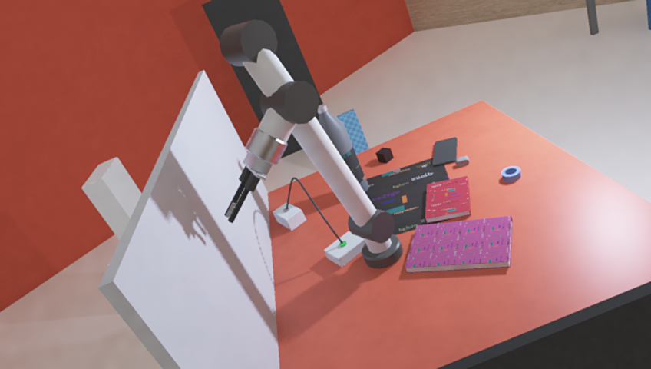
- For this image, determine the depth of the book seen at (461, 245).
- around 3.7 feet
- What's farther from the viewpoint: the phone seen at (444, 151) or the spot at pixel (589, 270)?
- the phone seen at (444, 151)
- Depth check: is the spot at pixel (339, 196) in front of the spot at pixel (458, 169) from the camera's point of view?
- yes
- Distance of the spot at pixel (137, 344) from the lens?
- around 8.0 feet
- Estimate how far from the lens the spot at pixel (456, 125) is.
- around 5.6 feet
- What's the extra depth of the spot at pixel (406, 224) beyond the spot at pixel (639, 306)?
- around 2.0 feet
- If I drew a straight line from the book seen at (461, 245) to the phone seen at (444, 151), how long would it be?
- around 1.6 feet
- Measure the straight-line distance from the spot at pixel (589, 270) to the spot at pixel (456, 125).
- around 2.8 feet
